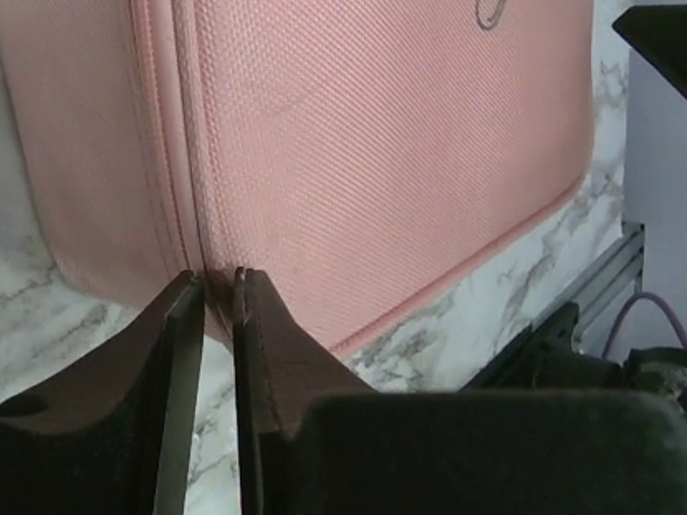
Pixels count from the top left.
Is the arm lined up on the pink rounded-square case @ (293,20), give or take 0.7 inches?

no

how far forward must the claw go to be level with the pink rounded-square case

approx. 1.7 inches

